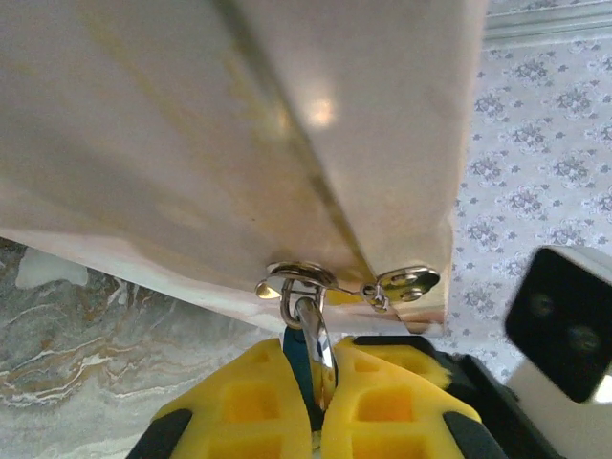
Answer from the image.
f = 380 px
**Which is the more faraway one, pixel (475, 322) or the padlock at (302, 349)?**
Pixel (475, 322)

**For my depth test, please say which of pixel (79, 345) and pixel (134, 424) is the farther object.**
Pixel (134, 424)

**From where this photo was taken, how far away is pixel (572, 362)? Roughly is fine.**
12 cm

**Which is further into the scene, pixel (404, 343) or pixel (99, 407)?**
Pixel (404, 343)

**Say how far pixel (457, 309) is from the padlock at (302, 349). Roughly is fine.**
64 cm

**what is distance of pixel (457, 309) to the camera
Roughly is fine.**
66 cm

